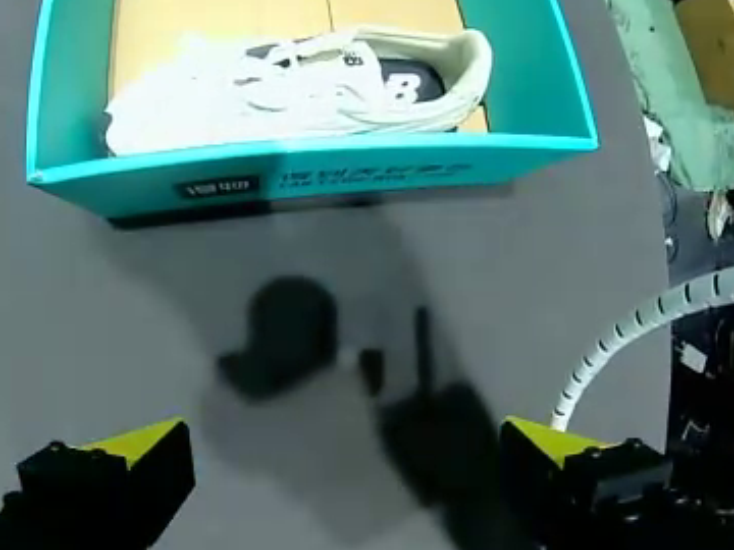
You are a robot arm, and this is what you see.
Euclidean distance the surface at (217, 265) to the white shoe at (298, 88) - 15.9 cm
Euclidean distance the surface at (264, 3) to the surface at (312, 498) - 46.1 cm
Euclidean distance the surface at (184, 540) to the surface at (204, 400) - 14.8 cm
Euclidean distance the surface at (94, 68) to the surface at (626, 420) - 67.6 cm
